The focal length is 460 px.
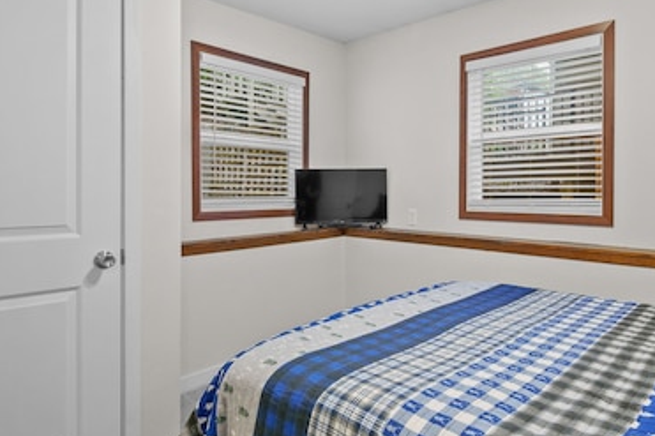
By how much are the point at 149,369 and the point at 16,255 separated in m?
0.71

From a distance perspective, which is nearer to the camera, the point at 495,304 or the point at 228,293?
the point at 495,304

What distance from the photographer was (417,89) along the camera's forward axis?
139 inches

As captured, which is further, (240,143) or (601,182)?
(240,143)

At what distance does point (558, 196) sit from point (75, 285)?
2675mm

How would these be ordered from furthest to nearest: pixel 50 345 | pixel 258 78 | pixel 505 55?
pixel 258 78
pixel 505 55
pixel 50 345

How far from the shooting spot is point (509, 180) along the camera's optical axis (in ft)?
10.1

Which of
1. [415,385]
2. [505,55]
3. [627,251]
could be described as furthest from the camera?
[505,55]

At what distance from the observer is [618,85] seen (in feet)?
8.19

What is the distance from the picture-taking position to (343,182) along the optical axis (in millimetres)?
3783

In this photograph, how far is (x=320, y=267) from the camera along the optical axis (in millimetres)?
3719

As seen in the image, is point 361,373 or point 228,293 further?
point 228,293

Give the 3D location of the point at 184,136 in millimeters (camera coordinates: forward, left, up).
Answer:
(3150, 928, 547)

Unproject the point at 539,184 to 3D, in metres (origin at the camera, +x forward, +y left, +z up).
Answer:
(2.92, -1.43, 0.23)

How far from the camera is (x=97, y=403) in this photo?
6.41 ft

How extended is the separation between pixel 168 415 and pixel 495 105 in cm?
271

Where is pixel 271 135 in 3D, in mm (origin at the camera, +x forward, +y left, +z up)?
(3668, 423, 663)

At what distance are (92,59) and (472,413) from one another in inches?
72.2

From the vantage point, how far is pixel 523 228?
2973mm

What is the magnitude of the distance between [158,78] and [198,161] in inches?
47.0

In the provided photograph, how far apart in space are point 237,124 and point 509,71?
2.00 metres

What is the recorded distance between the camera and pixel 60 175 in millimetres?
1837

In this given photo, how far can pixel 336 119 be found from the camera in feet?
13.3
